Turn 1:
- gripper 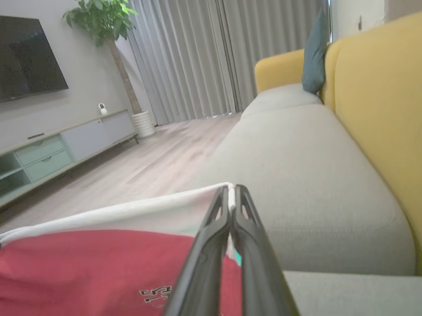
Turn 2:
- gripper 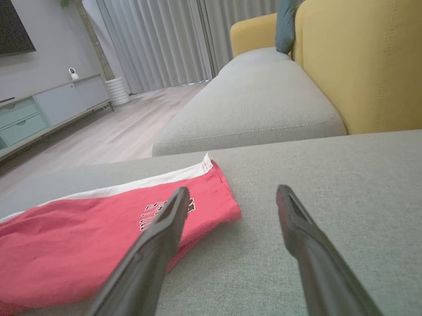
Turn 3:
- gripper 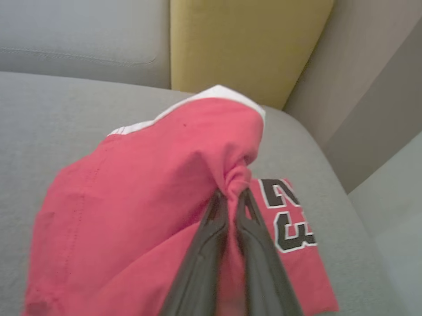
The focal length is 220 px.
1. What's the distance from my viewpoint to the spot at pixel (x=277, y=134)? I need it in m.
0.43 metres
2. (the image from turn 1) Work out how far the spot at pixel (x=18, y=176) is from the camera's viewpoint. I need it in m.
1.88 metres
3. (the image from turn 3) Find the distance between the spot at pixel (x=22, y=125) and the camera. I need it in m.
0.29 metres
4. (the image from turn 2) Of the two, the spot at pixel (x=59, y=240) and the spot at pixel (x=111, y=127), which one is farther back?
the spot at pixel (x=111, y=127)
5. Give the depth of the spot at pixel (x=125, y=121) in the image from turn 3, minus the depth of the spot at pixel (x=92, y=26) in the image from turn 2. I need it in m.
-2.87 metres
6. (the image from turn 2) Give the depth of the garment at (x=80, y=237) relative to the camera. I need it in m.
0.24 metres
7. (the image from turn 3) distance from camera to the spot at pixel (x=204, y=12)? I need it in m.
0.42 metres
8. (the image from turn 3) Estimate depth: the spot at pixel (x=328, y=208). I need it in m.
0.31 metres
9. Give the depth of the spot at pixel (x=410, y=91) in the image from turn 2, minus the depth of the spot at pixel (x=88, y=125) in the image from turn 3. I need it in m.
0.08 metres
